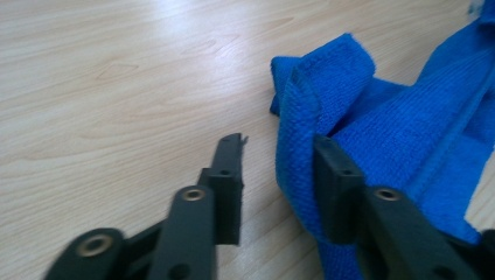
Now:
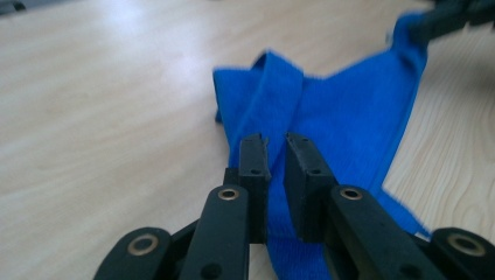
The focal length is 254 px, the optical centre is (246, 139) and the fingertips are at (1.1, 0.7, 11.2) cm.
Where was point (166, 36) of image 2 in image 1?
[223, 14]
